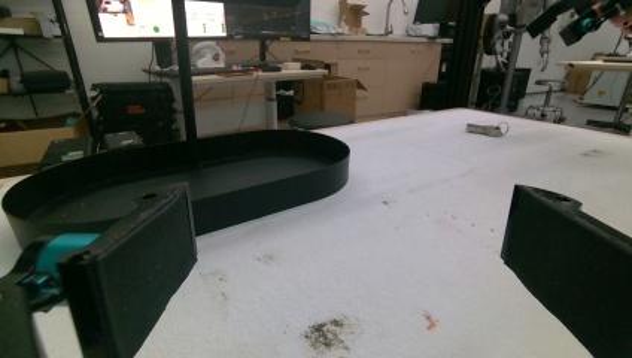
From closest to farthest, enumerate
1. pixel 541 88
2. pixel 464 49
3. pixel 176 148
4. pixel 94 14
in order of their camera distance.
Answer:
pixel 176 148
pixel 94 14
pixel 464 49
pixel 541 88

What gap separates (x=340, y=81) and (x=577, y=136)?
6.367 ft

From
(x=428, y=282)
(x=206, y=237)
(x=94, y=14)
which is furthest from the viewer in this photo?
(x=94, y=14)

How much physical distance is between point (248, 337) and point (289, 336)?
0.82 inches

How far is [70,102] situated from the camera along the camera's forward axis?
242.7 centimetres

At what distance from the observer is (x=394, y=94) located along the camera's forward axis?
331.3cm

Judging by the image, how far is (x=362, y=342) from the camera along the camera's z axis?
0.522ft

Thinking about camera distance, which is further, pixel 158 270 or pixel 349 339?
pixel 349 339

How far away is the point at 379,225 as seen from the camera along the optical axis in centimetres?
26.1

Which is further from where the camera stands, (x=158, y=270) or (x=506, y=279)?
(x=506, y=279)

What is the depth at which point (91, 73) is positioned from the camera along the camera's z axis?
2492 millimetres

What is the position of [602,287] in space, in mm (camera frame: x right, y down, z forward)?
(56, 21, 63)

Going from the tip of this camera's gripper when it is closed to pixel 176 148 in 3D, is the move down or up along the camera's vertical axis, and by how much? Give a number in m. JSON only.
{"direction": "up", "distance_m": 0.042}

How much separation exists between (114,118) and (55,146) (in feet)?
3.304

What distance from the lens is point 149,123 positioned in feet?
7.825

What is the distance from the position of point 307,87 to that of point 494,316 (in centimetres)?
245.2

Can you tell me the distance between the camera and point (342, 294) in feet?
0.623

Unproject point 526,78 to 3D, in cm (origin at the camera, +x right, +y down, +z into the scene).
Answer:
(248.5, -118.8, 378.6)

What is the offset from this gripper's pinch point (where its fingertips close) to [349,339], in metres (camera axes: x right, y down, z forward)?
(0.007, 0.073, 0.047)

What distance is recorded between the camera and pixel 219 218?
0.820 ft

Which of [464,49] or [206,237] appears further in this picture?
[464,49]

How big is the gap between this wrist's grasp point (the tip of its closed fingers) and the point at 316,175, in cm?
17.6

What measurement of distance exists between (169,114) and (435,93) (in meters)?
2.323

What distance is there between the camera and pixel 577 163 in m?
0.403

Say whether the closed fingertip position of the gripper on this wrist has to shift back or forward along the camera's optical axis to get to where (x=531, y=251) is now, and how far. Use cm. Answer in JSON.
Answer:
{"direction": "back", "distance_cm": 3.1}

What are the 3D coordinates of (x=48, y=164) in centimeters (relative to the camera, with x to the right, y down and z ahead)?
(-101.3, -5.4, 121.3)

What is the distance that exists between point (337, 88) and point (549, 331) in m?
2.306
